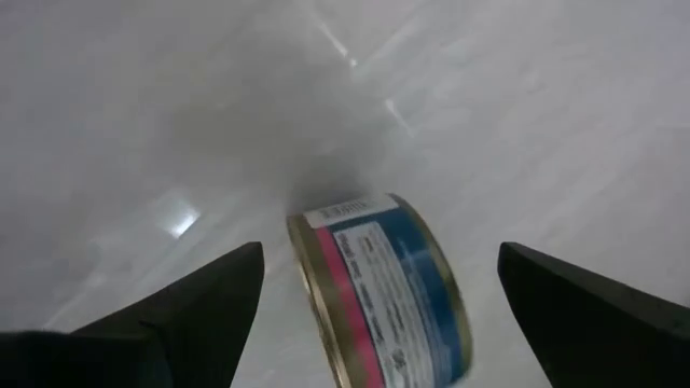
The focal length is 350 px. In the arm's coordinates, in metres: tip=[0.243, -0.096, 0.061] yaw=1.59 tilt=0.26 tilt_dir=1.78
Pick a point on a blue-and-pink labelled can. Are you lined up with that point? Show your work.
Blue-and-pink labelled can: at (377, 285)
Spot straight below the gripper: (377, 251)
Error right in the image ≈ -0.002 m
Error up in the image ≈ -0.008 m
Image right, in the arm's axes = (cos(yaw), sin(yaw)) = (cos(1.59), sin(1.59)) = (-0.019, 1.000)
Image up, in the arm's axes = (-sin(yaw), cos(yaw)) = (-1.000, -0.019)
Move = error right × image right + error up × image up = -0.002 × (-0.019, 1.000) + (-0.008) × (-1.000, -0.019) = (0.008, -0.002) m
New position = tip + move = (0.243, -0.096) + (0.008, -0.002) = (0.251, -0.098) m
Length of the move = √(0.008² + (-0.002)²) = 0.008 m
Lined up (within 0.02 m)? 0.008 < 0.02, so yes
